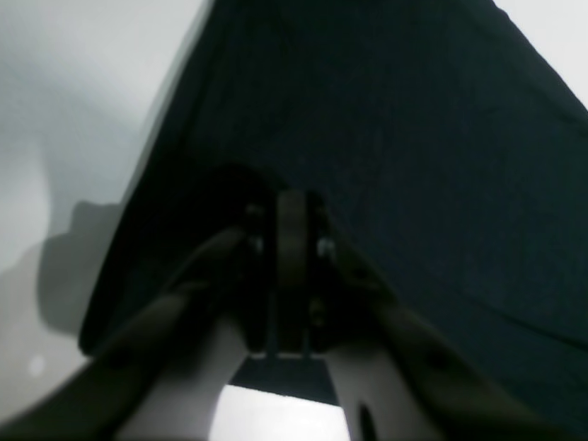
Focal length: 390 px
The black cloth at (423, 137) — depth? Close to 26.9 cm.
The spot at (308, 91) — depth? Close to 22.2 cm.
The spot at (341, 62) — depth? Close to 23.5 cm.
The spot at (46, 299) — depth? Close to 15.2 cm.
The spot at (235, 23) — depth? Close to 20.0 cm.
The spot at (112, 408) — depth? Close to 5.3 cm.
